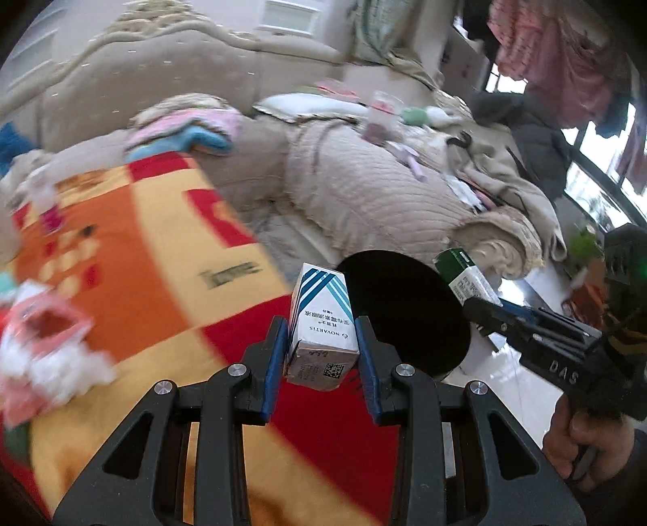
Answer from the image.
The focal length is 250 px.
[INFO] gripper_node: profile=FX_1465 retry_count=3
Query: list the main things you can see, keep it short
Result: Two black grippers, small boxes, dark round container, patterned blanket, folded fabrics, hanging clothes, a hand
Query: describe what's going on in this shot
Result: A black two-jaw gripper is holding a small white box with blue stripes over a bright red, orange and yellow blanket. A second gripper, held by a person's hand on the right, has a green and white item near a dark round container. Behind them is a cluttered bed or sofa with folded fabrics, and clothes hang by a window.
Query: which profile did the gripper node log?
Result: FX_1465
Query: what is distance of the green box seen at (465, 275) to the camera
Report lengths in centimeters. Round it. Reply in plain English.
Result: It's about 17 cm away.
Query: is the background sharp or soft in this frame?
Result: Soft and a bit blurry
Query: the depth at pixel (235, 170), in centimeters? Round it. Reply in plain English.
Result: 100 cm, roughly.
